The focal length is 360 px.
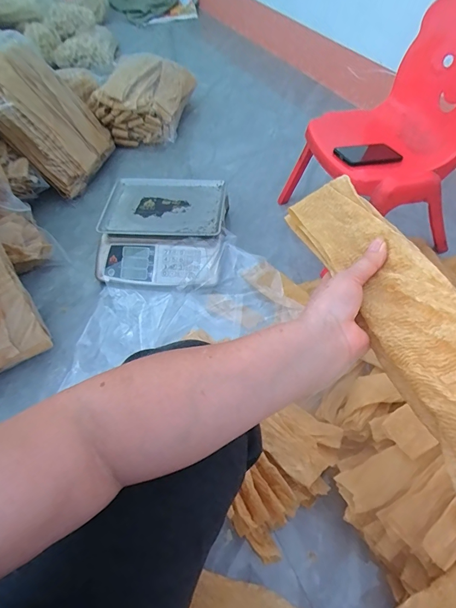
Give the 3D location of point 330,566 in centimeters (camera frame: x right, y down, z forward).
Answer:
(17.5, 44.6, 61.6)

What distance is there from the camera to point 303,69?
1753 mm

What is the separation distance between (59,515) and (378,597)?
604 mm

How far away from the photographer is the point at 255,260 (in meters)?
0.93

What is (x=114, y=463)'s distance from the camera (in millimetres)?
272

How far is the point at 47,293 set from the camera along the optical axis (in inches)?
39.50

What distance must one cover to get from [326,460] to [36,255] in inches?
35.37

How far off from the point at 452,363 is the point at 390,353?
0.05 metres

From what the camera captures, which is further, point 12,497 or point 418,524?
point 418,524

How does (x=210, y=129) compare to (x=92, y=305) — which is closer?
(x=92, y=305)

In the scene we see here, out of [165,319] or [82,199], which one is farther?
[82,199]

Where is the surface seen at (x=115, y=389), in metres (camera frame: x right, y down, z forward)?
(-0.087, 0.066, 0.280)

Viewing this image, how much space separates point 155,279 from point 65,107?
2.144 feet

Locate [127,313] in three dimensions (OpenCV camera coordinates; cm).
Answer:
(-25.8, 2.3, 93.2)

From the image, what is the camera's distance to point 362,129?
0.98 metres

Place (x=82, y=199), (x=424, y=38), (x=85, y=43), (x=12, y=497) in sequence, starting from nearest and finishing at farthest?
1. (x=12, y=497)
2. (x=424, y=38)
3. (x=82, y=199)
4. (x=85, y=43)

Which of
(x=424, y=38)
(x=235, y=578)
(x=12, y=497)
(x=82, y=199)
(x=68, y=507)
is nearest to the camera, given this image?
(x=12, y=497)

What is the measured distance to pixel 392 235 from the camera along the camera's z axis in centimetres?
35.9

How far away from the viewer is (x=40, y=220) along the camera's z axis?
1.18m

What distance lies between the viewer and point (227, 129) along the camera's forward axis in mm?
1461

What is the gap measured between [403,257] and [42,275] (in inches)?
38.19

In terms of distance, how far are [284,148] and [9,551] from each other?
1445 millimetres

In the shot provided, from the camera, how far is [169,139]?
138.0cm
